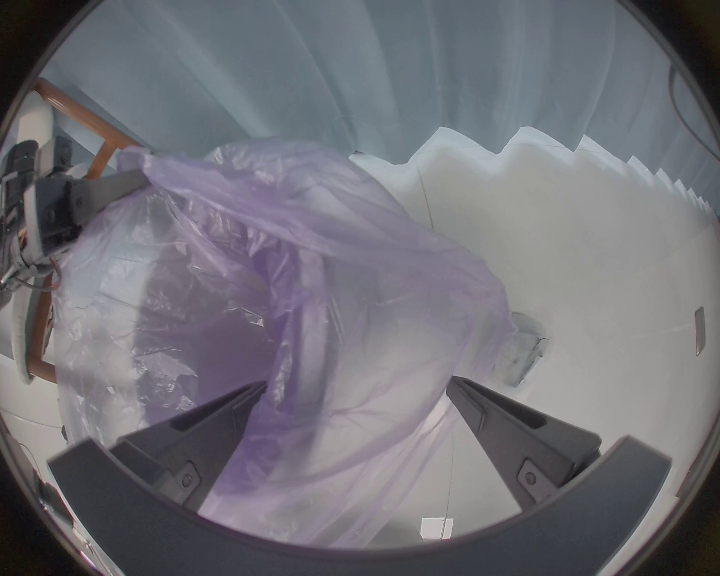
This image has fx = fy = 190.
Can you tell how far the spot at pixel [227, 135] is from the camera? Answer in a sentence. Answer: The camera sees the spot at pixel [227, 135] at a depth of 0.273 meters.
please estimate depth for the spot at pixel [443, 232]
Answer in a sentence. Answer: The camera is separated from the spot at pixel [443, 232] by 0.303 meters.
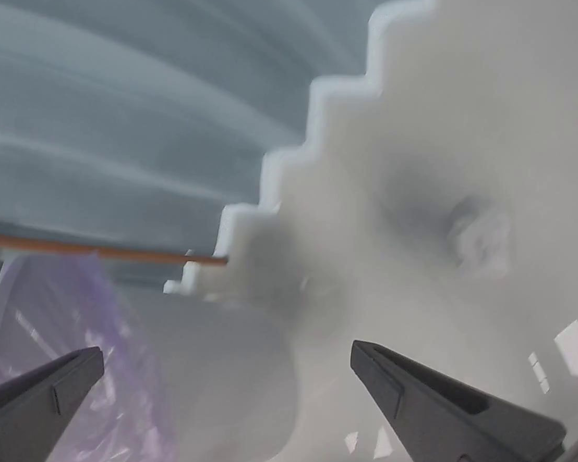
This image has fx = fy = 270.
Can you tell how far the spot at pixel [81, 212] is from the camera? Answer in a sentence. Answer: The camera sees the spot at pixel [81, 212] at a depth of 0.446 meters.
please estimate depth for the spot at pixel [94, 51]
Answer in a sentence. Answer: The camera is separated from the spot at pixel [94, 51] by 0.257 meters.
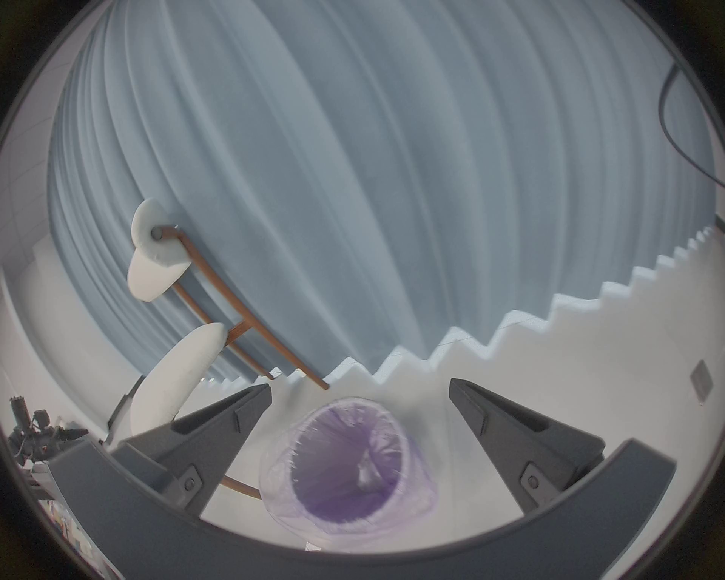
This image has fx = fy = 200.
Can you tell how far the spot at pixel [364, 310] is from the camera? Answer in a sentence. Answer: The camera sees the spot at pixel [364, 310] at a depth of 0.522 meters.
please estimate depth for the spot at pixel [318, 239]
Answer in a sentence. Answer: The camera is separated from the spot at pixel [318, 239] by 0.414 meters.
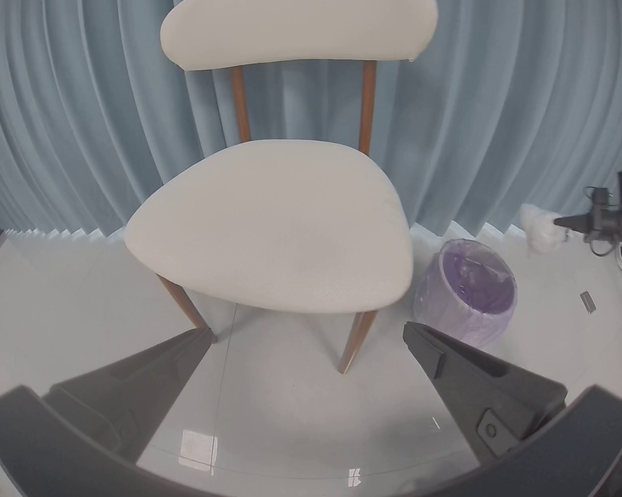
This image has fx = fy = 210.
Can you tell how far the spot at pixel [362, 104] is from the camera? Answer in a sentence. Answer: The camera sees the spot at pixel [362, 104] at a depth of 0.382 meters.
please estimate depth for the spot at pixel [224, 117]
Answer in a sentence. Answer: The camera is separated from the spot at pixel [224, 117] by 0.442 meters.
